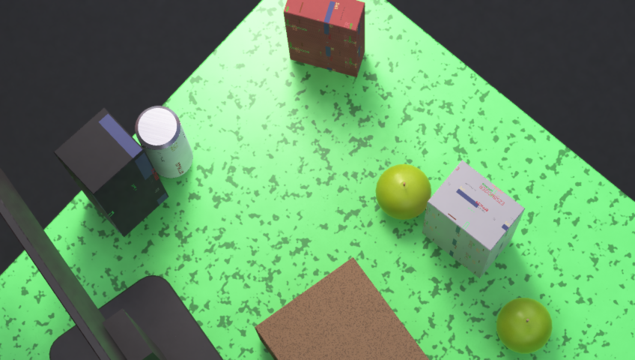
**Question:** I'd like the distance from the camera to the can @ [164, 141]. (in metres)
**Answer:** Around 1.67 meters.

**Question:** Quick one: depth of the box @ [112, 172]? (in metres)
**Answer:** Estimated at 1.59 meters.

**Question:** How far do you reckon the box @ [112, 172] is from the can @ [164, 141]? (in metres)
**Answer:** Close to 0.11 meters.

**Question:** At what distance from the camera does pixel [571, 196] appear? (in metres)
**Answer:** Its depth is about 1.78 meters.

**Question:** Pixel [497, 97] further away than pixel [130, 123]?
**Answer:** nope

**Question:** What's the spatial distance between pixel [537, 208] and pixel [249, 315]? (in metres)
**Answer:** Approximately 0.37 meters.

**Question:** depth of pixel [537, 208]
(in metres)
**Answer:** About 1.78 meters.

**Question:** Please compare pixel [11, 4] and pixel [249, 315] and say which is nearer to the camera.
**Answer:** Looks like pixel [249, 315].

